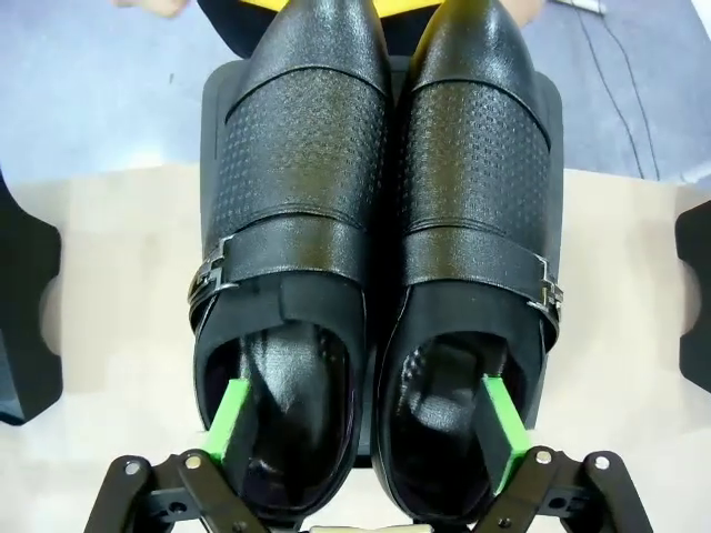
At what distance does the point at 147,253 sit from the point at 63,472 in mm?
253

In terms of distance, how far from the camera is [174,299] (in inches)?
12.26

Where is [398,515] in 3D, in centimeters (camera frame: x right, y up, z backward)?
(3.4, -20.4, -29.6)

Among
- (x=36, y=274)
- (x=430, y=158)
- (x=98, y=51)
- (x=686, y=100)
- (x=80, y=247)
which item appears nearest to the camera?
(x=430, y=158)

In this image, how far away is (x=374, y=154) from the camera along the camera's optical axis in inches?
5.75

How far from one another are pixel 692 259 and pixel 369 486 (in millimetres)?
365

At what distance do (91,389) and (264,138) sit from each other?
0.313 meters

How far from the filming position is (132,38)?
4.096 feet

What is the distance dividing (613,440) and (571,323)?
125mm

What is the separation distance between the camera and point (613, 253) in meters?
0.308

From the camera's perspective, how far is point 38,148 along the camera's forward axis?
4.069 ft

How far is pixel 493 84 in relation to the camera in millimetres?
146

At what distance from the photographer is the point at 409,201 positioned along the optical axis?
0.456 ft

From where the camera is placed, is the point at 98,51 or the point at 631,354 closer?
the point at 631,354

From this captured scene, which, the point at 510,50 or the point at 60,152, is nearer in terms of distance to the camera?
the point at 510,50

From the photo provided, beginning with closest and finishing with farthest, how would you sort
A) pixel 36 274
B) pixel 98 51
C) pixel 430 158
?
pixel 430 158 < pixel 36 274 < pixel 98 51

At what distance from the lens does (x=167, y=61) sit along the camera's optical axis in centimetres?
123.1

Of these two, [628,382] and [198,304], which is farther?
[628,382]

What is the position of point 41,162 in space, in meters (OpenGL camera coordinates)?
(-1.283, 0.452, -1.236)

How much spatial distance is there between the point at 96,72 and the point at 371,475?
5.697 feet

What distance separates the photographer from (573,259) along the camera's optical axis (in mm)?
308

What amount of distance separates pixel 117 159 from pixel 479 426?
1477 millimetres

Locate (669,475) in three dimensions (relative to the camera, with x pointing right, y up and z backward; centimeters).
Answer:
(32.5, -21.1, -29.1)
